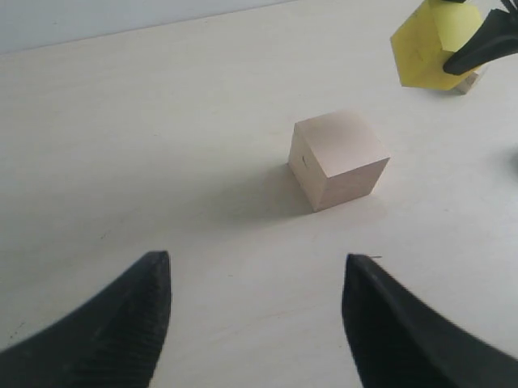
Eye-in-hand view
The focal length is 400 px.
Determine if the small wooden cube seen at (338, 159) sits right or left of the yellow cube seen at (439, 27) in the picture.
left
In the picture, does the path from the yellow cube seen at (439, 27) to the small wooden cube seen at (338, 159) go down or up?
down
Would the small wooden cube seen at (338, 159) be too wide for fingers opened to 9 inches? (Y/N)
N
